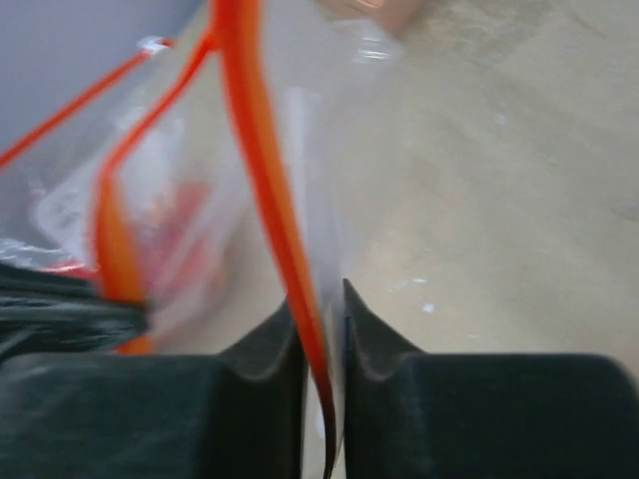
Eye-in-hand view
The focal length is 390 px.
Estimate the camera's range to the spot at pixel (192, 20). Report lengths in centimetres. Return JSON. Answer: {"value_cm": 51.9}
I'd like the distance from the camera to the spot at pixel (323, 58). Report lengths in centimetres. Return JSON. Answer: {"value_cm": 39.0}
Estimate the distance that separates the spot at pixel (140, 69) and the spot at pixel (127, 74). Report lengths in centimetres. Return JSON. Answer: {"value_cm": 1.9}
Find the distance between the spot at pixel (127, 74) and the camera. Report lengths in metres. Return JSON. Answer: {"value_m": 0.540}
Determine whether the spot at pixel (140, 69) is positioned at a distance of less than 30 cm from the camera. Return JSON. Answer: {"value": false}
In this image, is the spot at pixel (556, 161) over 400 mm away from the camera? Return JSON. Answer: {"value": false}
